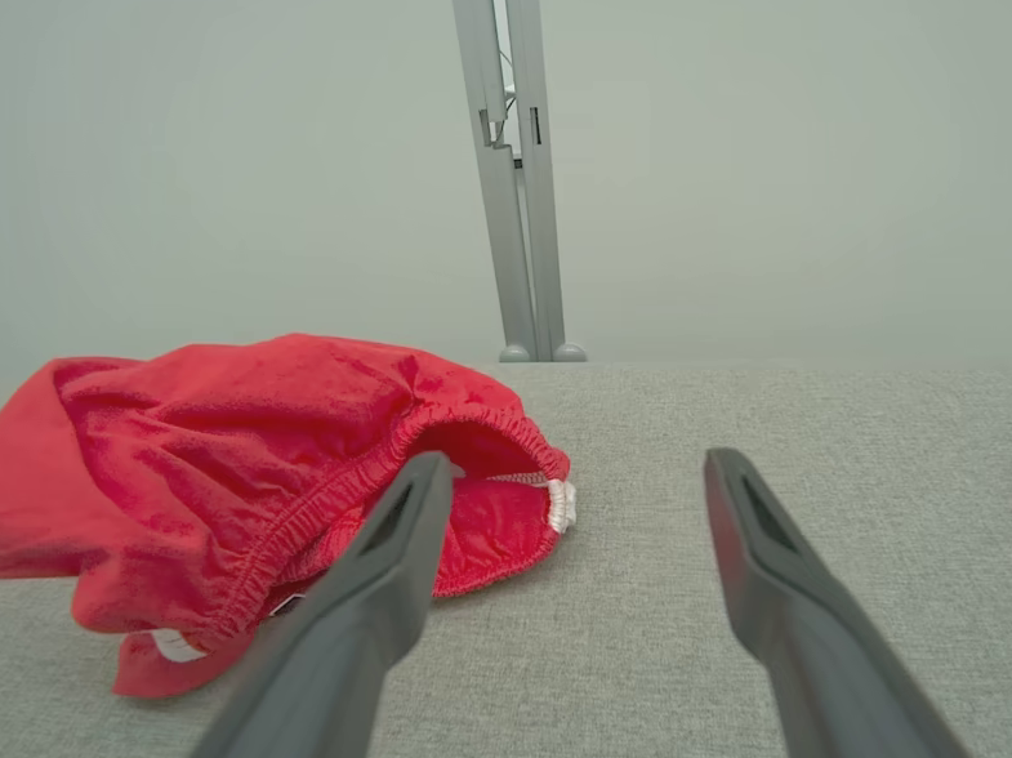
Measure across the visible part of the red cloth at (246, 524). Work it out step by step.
Actual size ≈ 10.4 cm
Edges: (228, 346), (257, 624)
Size in the image = √((257 - 228)² + (624 - 346)²) = 280 px
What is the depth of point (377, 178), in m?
0.696
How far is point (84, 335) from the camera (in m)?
0.876
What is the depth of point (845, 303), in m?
0.691
